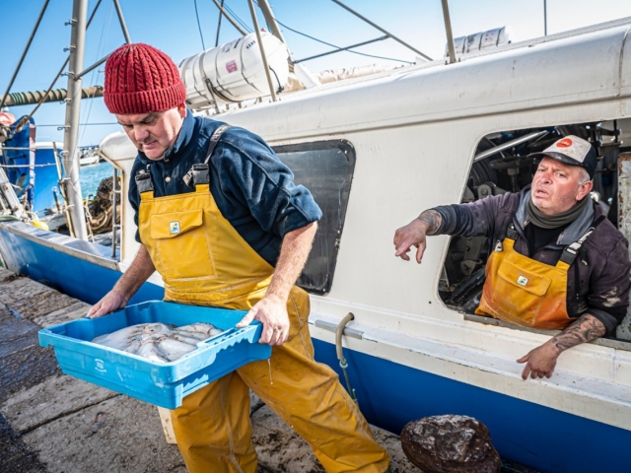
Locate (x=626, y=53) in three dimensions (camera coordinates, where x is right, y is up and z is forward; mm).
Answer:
(1047, 616, 1472)

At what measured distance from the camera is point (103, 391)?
10.8 feet

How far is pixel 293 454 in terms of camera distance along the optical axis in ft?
7.74

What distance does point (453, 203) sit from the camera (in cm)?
199

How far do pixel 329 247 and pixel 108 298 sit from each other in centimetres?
114

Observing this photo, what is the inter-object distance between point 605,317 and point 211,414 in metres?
1.63

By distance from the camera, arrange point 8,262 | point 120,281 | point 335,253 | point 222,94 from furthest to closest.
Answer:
point 8,262
point 222,94
point 335,253
point 120,281

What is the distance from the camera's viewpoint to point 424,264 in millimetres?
2098

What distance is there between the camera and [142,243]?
6.71ft

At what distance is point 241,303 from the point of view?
5.76 ft

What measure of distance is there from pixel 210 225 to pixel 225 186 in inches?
6.1

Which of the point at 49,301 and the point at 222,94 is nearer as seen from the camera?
the point at 222,94

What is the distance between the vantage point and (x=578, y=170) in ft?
6.09

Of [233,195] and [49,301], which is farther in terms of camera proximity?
[49,301]

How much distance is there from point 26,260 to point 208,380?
24.9 feet

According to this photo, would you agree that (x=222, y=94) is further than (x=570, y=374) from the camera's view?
Yes

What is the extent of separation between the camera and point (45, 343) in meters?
1.67

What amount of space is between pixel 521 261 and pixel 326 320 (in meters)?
1.07

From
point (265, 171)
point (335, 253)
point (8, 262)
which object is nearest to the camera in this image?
point (265, 171)

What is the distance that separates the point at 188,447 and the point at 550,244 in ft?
5.81

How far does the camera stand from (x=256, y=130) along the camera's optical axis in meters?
2.69

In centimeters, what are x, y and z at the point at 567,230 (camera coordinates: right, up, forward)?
(107, 3, 186)

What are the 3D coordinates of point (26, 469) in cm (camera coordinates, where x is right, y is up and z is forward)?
(-166, -134, 257)
